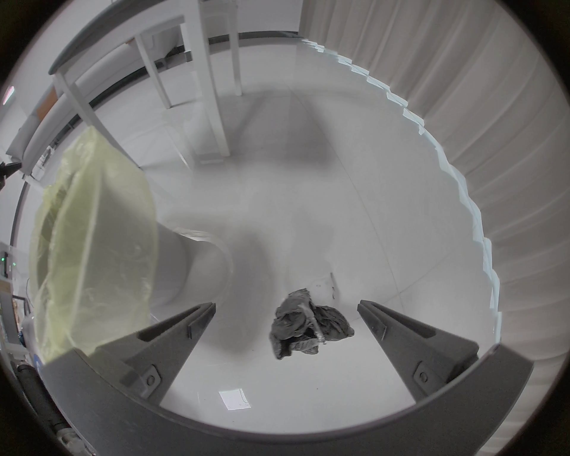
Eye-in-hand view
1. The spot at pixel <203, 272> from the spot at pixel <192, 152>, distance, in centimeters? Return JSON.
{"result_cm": 34.8}
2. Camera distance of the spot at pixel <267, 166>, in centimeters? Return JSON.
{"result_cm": 38.7}
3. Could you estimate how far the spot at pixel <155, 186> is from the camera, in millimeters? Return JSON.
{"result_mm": 349}
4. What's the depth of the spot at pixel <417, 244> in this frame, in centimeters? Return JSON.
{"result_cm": 35.1}
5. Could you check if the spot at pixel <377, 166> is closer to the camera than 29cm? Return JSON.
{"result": false}
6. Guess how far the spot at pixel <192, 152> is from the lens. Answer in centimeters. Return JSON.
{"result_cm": 39.0}
